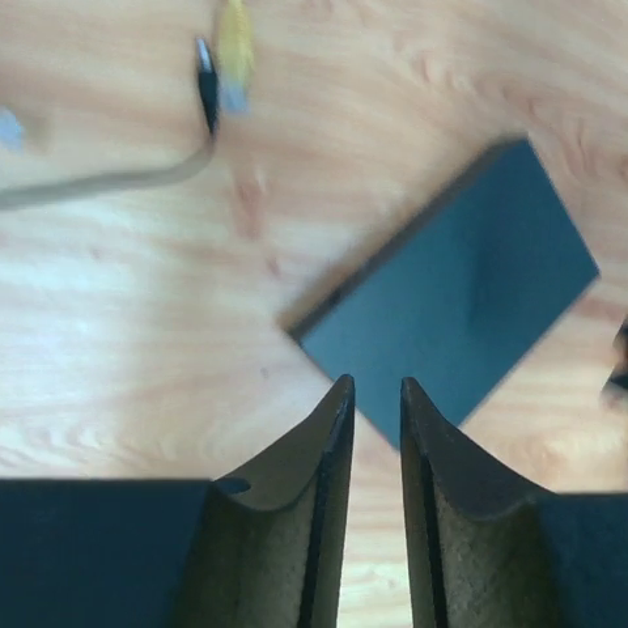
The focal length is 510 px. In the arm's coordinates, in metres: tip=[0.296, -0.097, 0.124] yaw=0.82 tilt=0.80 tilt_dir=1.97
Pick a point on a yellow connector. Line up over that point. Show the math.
Yellow connector: pixel (236, 46)
Where the gripper would land: (294, 331)
Offset right in the image ~ -0.024 m
Offset up in the image ~ 0.123 m
Image right, in the arm's axes = (cos(yaw), sin(yaw)) = (cos(0.82), sin(0.82)) = (0.682, 0.731)
Image up, in the arm's axes = (-sin(yaw), cos(yaw)) = (-0.731, 0.682)
Move = offset right * image right + offset up * image up = -0.024 * (0.682, 0.731) + 0.123 * (-0.731, 0.682) = (-0.106, 0.066) m
Target = tip + move = (0.296, -0.097) + (-0.106, 0.066) = (0.190, -0.031) m
Distance to move = sqrt((-0.106)**2 + 0.066**2) = 0.125 m
Lined up already (within 0.02 m)? 0.125 >= 0.02, so no
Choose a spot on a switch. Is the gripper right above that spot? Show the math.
Switch: pixel (457, 300)
Where the gripper would land: (294, 331)
Offset right in the image ~ 0.083 m
Offset up in the image ~ 0.013 m
Image right, in the arm's axes = (cos(yaw), sin(yaw)) = (cos(0.82), sin(0.82)) = (0.682, 0.731)
Image up, in the arm's axes = (-sin(yaw), cos(yaw)) = (-0.731, 0.682)
Move = offset right * image right + offset up * image up = 0.083 * (0.682, 0.731) + 0.013 * (-0.731, 0.682) = (0.047, 0.070) m
Target = tip + move = (0.296, -0.097) + (0.047, 0.070) = (0.343, -0.027) m
Distance to move = sqrt(0.047**2 + 0.070**2) = 0.084 m
Lined up (within 0.02 m)? 0.084 >= 0.02, so no
